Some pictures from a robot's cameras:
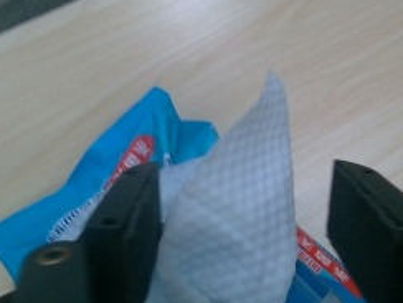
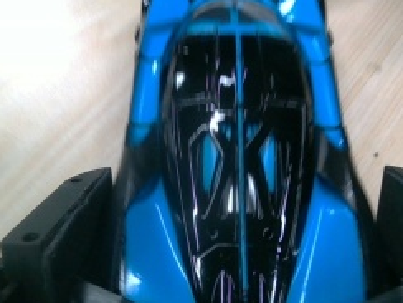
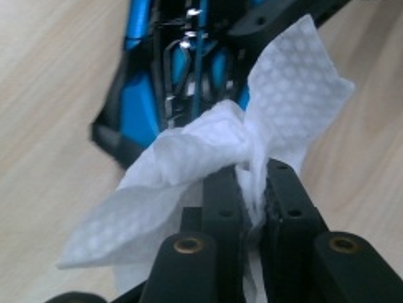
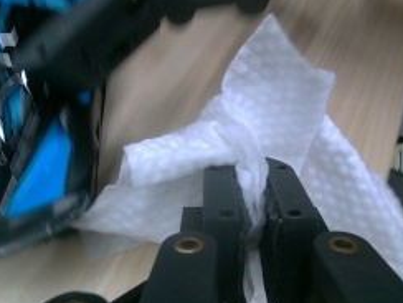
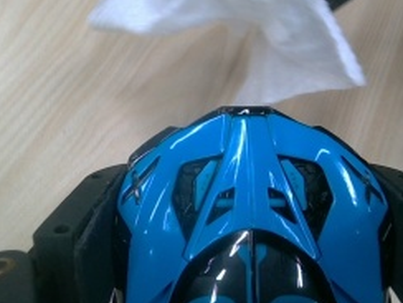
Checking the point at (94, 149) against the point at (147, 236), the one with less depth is the point at (147, 236).
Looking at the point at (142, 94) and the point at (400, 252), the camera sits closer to the point at (400, 252).
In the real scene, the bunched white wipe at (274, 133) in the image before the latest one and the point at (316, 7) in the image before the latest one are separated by 0.14 m, point to point.
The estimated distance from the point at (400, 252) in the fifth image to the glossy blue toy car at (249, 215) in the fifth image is 0.03 m.
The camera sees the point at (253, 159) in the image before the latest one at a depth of 0.09 m.
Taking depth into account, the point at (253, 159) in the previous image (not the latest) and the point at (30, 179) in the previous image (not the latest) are 0.07 m apart.
